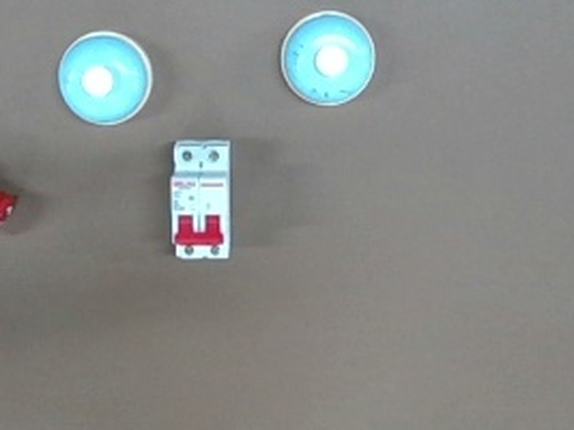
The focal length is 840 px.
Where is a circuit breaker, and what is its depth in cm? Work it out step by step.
Position in the image: (198, 158)
Edges: (199, 140), (199, 259)
Size in pixels = 259 - 140 = 119 px
True size ≈ 7.7 cm
Distance = focal length × true size / size in pixels = 840 × 7.7 / 119 = 54.4 cm
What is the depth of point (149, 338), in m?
0.615
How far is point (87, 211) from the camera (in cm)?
59.9
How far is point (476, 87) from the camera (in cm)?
58.2
